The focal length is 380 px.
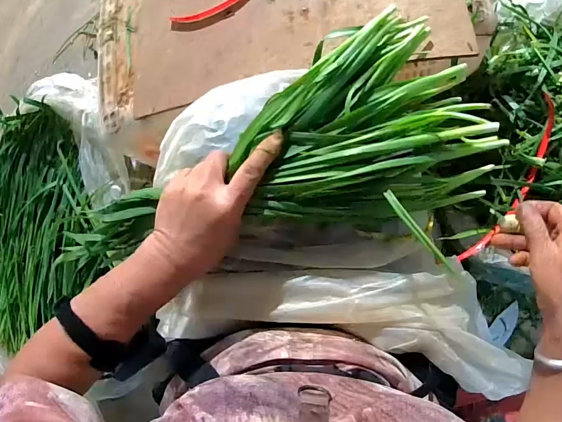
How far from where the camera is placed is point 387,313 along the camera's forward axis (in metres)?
0.35

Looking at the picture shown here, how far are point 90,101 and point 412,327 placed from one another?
23.97 inches

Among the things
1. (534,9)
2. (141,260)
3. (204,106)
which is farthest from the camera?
(534,9)

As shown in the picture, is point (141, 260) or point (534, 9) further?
point (534, 9)

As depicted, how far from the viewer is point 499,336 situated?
0.68 m

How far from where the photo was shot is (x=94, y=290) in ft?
1.01

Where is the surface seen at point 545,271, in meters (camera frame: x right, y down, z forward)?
(0.221, 0.054, 0.261)

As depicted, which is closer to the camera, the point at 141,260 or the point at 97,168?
the point at 141,260

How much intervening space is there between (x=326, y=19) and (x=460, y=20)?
16.6cm

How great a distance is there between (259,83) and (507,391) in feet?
1.49

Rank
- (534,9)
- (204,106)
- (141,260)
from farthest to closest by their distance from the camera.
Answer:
(534,9)
(204,106)
(141,260)

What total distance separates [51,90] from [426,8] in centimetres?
68.0

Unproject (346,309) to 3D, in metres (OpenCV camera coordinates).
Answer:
(0.060, 0.093, 0.345)

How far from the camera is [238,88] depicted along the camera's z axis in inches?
16.25

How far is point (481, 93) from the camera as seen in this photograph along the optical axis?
505mm

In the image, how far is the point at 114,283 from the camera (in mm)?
308

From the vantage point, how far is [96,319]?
0.969ft

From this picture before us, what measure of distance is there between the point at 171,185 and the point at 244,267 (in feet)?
0.38

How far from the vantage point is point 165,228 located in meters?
0.33

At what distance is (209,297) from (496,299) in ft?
2.00

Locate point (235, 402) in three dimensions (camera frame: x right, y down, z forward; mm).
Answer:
(-35, 127, 231)

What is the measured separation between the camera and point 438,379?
35.8 centimetres
